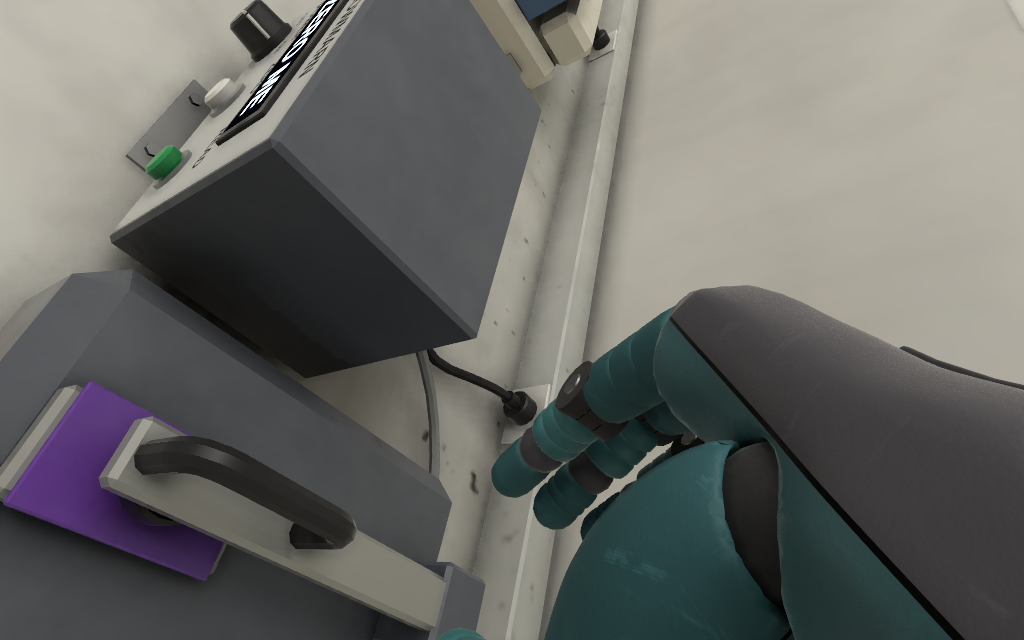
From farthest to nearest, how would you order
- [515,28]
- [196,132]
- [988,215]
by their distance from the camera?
[515,28] > [988,215] > [196,132]

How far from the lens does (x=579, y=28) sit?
792mm

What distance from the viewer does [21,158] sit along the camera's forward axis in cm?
36.1

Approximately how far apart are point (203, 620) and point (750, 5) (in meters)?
1.165

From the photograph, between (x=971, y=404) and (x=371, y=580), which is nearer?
(x=971, y=404)

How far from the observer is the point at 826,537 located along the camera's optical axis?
0.202 feet

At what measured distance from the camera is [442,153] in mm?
378

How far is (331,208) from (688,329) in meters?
0.230

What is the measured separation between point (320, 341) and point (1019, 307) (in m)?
0.571

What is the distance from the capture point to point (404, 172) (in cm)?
34.5

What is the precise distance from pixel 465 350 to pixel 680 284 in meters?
0.285

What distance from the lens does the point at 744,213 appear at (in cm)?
76.8

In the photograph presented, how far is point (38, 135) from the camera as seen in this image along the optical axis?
14.59 inches

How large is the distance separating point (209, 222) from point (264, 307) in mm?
74

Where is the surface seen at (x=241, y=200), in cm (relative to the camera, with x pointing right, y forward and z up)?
(-13.7, 31.0, 6.1)

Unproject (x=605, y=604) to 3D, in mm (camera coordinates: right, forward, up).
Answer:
(13, 83, -38)

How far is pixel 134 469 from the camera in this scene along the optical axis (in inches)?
9.24

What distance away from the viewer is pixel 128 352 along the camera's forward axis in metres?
0.293

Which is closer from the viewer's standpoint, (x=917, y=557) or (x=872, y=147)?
(x=917, y=557)

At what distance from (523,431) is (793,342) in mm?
592

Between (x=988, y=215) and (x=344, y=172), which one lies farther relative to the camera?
(x=988, y=215)

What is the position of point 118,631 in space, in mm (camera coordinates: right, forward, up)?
(-172, 267, -136)

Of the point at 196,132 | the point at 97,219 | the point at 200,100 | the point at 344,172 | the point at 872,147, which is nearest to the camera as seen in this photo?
the point at 344,172
